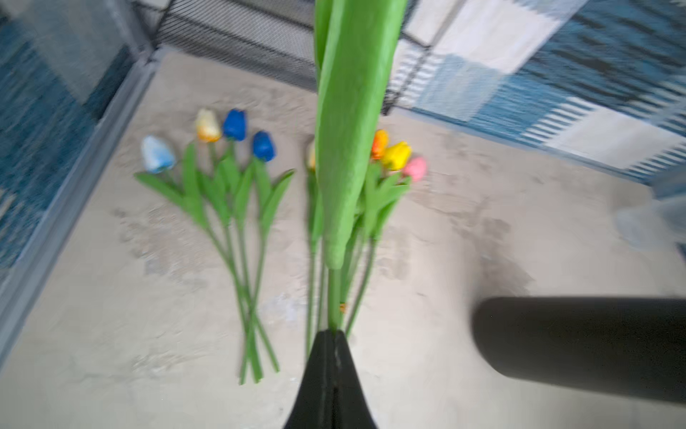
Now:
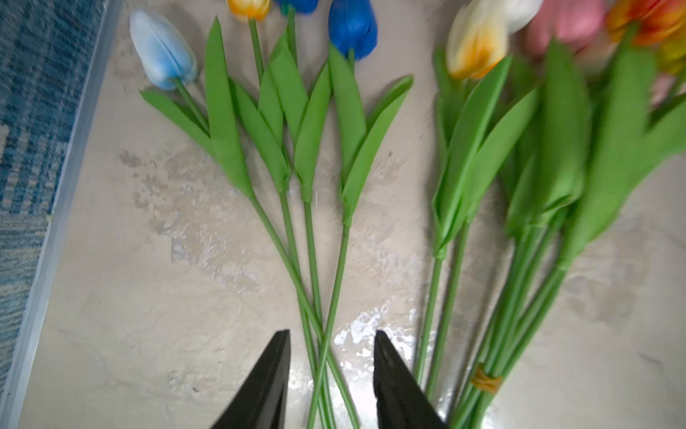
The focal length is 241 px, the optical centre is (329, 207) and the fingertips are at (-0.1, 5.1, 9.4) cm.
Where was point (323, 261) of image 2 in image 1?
[251, 263]
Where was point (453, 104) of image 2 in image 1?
[312, 180]
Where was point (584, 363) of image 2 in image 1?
[392, 301]
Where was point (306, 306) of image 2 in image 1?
[240, 292]
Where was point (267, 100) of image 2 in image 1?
[218, 178]
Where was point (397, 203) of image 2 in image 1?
[291, 229]
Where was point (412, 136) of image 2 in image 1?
[297, 196]
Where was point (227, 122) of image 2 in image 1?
[195, 189]
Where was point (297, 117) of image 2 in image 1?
[235, 187]
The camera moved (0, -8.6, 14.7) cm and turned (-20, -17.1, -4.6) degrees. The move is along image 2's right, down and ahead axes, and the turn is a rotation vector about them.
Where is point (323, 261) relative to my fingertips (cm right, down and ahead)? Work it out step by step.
Same point in image 1: (251, 263)
Lens distortion: small
Without the rotation = (251, 263) rotated by (20, 17.1, 4.6) degrees = (326, 173)
Disparity in y = 173 - 261 = -88 px
Pixels from centre = 173 - 207 = -34 px
Depth = (focal length × move down - pixels from centre × move ahead) / disparity = (241 × (-8.6) - (-34) × 14.7) / (-88) = (-2072.6 - (-499.8)) / (-88) = -1572.8 / (-88) = 17.9 cm
Right of the camera ≈ -0.5 cm
Down from the camera ≈ 3.8 cm
Offset = (right, down, depth) - fingertips = (-0.5, 3.8, 17.9) - (-0.1, 5.1, 9.4) = (-0.4, -1.3, 8.5) cm
Would the fingertips close on that exact spot? no
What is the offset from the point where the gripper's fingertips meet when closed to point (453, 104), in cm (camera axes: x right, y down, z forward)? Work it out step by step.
Same point in image 1: (312, 180)
Lens distortion: small
Without the rotation = (312, 180) rotated by (20, 17.1, 4.6) degrees = (394, 86)
Disparity in x = 394 - 453 = -59 px
Pixels from centre = 394 - 329 = 65 px
Depth = (focal length × move right - pixels from centre × move ahead) / disparity = (241 × 0 - 65 × 14.7) / (-59) = (0 - 955.5) / (-59) = -955.5 / (-59) = 16.2 cm
Right of the camera ≈ 8.4 cm
Down from the camera ≈ -6.5 cm
Offset = (right, down, depth) - fingertips = (8.4, -6.5, 16.2) - (-0.1, 5.1, 9.4) = (8.5, -11.6, 6.8) cm
Would the fingertips close on that exact spot? no
